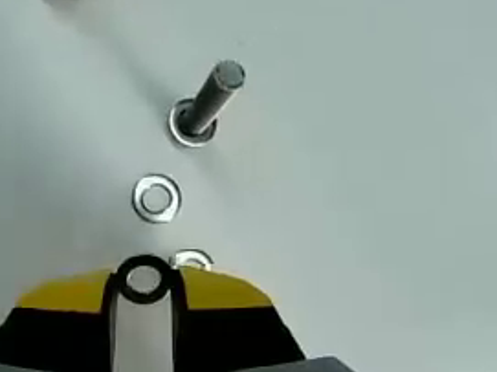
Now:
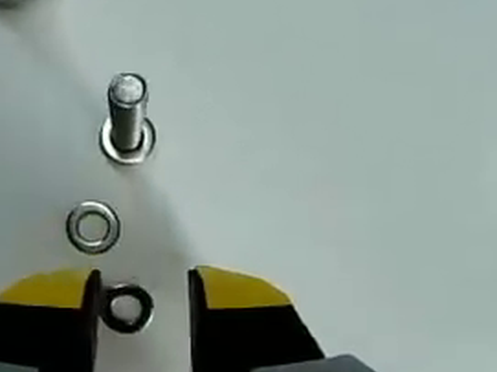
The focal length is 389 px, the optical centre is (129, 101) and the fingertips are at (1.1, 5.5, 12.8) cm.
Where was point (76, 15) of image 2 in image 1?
[128, 4]
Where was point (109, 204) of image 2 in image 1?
[172, 179]
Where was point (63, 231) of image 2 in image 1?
[127, 203]
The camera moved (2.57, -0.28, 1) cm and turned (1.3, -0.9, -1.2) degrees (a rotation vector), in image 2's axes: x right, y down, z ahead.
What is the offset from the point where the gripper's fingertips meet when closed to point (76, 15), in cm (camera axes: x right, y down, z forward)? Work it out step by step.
In image 1: (128, 4)
Lens distortion: small
With the camera's turn undone = (128, 4) rotated by (-1.3, 0.9, 1.2) degrees = (136, 13)
Parallax in x = 136 − 76 = 60 px
Pixels from centre = 136 − 129 = 7 px
Depth = (focal length × move right − pixels from centre × move ahead) / parallax = (389 × 2.57 − 7 × 1) / 60 = (999.73 − 7) / 60 = 992.73 / 60 = 16.5 cm
Right of the camera = (x − centre x) × depth / focal length = (76 − 129) × 16.5 / 389 = -2.2 cm
Down from the camera = (y − centre y) × depth / focal length = (15 − 101) × 16.5 / 389 = -3.6 cm
Offset = (right, down, depth) − fingertips = (-2.2, -3.6, 16.5) − (1.1, 5.5, 12.8) = (-3.3, -9.1, 3.7) cm
Is that point where the fingertips would close? no
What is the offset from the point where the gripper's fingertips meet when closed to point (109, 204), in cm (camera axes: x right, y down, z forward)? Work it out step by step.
In image 1: (172, 179)
Lens distortion: small
With the camera's turn undone = (172, 179) rotated by (-1.3, 0.9, 1.2) degrees = (177, 189)
Parallax in x = 177 − 109 = 68 px
Pixels from centre = 177 − 129 = 48 px
Depth = (focal length × move right − pixels from centre × move ahead) / parallax = (389 × 2.57 − 48 × 1) / 68 = (999.73 − 48) / 68 = 951.73 / 68 = 14.0 cm
Right of the camera = (x − centre x) × depth / focal length = (109 − 129) × 14.0 / 389 = -0.7 cm
Down from the camera = (y − centre y) × depth / focal length = (204 − 101) × 14.0 / 389 = 3.7 cm
Offset = (right, down, depth) − fingertips = (-0.7, 3.7, 14.0) − (1.1, 5.5, 12.8) = (-1.8, -1.8, 1.2) cm
Is that point where the fingertips would close? maybe
